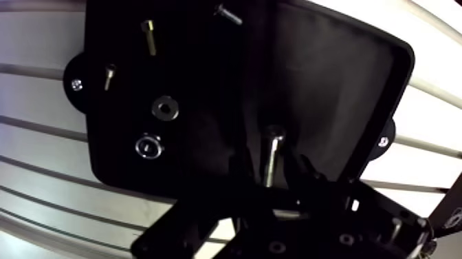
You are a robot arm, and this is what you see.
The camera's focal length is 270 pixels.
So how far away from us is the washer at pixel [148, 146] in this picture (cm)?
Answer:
17.5 centimeters
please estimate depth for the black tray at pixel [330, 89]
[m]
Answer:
0.158 meters
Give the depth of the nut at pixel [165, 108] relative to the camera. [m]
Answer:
0.165 meters
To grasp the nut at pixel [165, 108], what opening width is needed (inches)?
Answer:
0.7 inches
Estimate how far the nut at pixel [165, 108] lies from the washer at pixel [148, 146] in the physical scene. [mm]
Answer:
30 millimeters
